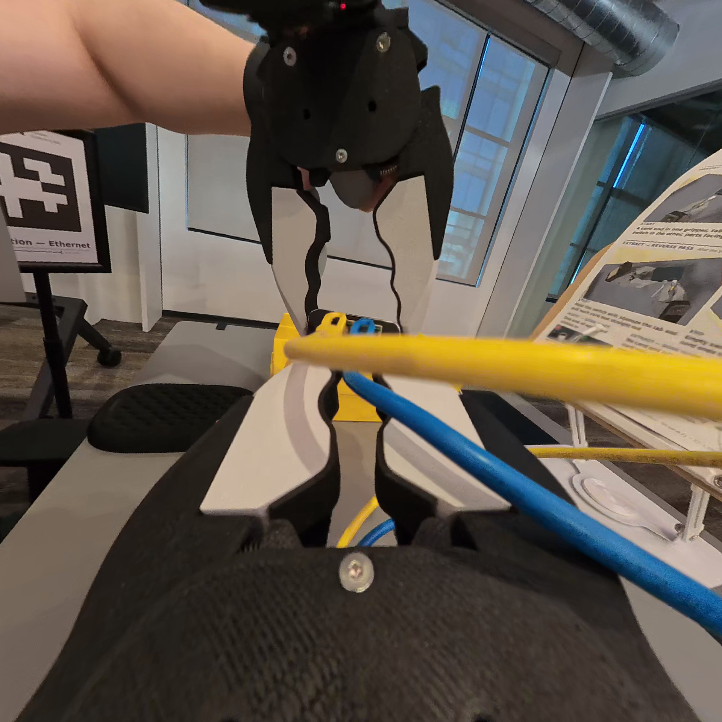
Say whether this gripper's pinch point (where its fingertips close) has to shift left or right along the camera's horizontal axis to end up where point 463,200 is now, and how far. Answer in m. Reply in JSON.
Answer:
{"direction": "right", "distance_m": 1.060}

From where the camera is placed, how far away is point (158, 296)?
8.099 ft

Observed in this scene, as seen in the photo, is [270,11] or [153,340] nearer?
[270,11]

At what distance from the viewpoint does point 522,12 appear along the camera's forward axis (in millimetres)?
2464

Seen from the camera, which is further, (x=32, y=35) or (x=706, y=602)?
(x=32, y=35)

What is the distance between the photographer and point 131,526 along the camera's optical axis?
0.199ft

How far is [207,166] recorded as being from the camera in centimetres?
237.7

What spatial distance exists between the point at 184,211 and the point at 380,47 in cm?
288.2

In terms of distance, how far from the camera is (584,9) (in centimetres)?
204.3

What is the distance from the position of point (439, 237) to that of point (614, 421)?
12.53 inches

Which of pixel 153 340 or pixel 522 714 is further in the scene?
pixel 153 340

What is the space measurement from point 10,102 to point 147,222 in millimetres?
2401

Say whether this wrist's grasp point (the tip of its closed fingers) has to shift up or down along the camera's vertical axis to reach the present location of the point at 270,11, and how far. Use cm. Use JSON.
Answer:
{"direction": "up", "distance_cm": 8.1}

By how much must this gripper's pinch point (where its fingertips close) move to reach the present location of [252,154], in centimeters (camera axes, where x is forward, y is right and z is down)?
(0.7, -5.3, -9.7)

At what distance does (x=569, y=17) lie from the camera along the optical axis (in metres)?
2.092

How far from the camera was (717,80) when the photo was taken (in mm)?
2003

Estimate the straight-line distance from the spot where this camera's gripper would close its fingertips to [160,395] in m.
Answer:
0.367

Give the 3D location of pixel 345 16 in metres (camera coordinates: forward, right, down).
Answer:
(0.119, -0.006, -0.136)

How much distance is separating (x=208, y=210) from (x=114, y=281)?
2.953ft

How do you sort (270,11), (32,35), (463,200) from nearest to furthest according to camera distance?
(270,11)
(32,35)
(463,200)

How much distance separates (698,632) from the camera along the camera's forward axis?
10.84 inches

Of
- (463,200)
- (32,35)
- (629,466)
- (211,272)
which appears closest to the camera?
(32,35)

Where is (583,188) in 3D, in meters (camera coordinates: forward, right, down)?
(2.997, 2.200, -1.702)

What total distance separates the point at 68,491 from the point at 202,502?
322mm

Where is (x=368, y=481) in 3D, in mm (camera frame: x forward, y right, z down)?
(361, 9, 144)

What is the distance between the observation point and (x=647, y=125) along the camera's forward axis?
10.992ft

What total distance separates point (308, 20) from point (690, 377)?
12.1 cm
